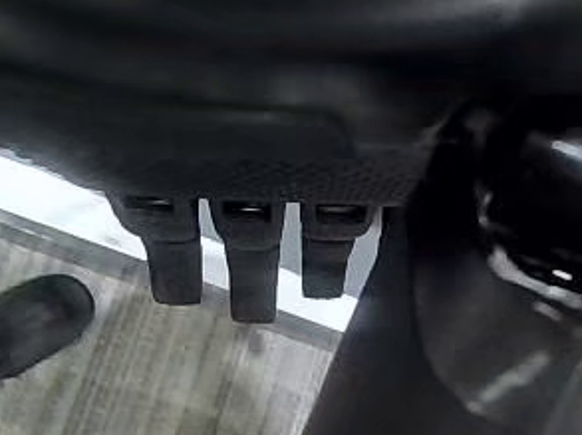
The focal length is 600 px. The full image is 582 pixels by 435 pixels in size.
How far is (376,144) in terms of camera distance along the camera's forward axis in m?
0.062

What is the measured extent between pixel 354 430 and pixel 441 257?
0.025 metres

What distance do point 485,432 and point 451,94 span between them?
1.41 inches

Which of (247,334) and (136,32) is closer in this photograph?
(136,32)

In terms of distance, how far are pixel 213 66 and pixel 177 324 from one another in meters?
0.546

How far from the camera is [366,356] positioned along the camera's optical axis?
0.073 m

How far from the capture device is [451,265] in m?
0.065

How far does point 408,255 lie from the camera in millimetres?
70

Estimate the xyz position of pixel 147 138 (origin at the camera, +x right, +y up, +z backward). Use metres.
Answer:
(-0.014, 0.007, -0.062)

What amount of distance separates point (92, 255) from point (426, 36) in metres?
0.557

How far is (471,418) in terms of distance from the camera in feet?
0.207

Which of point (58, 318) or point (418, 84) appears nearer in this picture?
point (418, 84)

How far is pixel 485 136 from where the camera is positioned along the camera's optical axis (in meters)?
0.063

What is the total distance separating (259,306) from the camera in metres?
0.205

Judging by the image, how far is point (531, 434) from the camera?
6.1 cm

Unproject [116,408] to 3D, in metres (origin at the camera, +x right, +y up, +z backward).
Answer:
(-0.160, -0.175, -0.541)

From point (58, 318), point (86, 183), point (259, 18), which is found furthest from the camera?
point (58, 318)

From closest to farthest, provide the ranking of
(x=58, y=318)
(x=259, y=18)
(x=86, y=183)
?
(x=259, y=18)
(x=86, y=183)
(x=58, y=318)

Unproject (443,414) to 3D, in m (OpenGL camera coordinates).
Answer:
(0.017, -0.022, -0.064)

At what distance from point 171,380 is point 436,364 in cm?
53.4

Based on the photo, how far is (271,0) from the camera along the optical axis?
50 millimetres

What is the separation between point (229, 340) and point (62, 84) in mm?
553

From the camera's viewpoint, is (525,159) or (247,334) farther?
(247,334)
